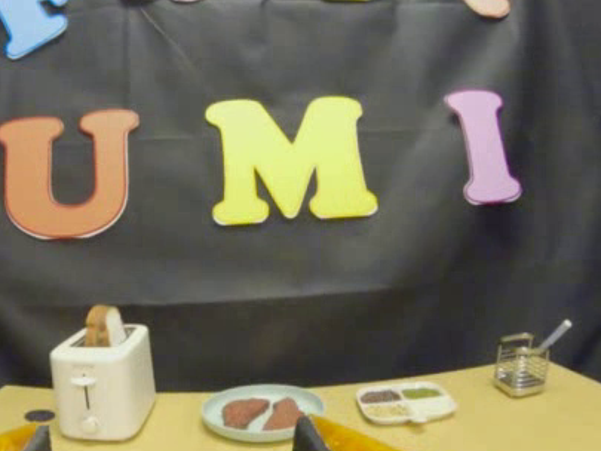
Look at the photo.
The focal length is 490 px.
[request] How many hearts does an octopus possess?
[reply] An octopus possesses three hearts.
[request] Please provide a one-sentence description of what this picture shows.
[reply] The picture shows a light-coloured tabletop bearing a white toaster with bread, a plate holding two reddish-brown pieces of food, a divided dish and a small wire basket, in front of a dark backdrop decorated with large colourful letters.
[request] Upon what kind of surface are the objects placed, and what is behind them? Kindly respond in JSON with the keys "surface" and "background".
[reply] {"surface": "light yellowish tabletop", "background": "black fabric-like backdrop with colourful letters"}
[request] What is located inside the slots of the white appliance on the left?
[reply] Slices of bread
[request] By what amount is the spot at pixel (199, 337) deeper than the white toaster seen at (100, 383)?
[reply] Roughly 30.8 cm.
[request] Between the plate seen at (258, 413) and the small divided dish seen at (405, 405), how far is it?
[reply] Roughly 23.5 cm.
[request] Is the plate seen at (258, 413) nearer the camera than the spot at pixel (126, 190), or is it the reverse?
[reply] The plate seen at (258, 413).
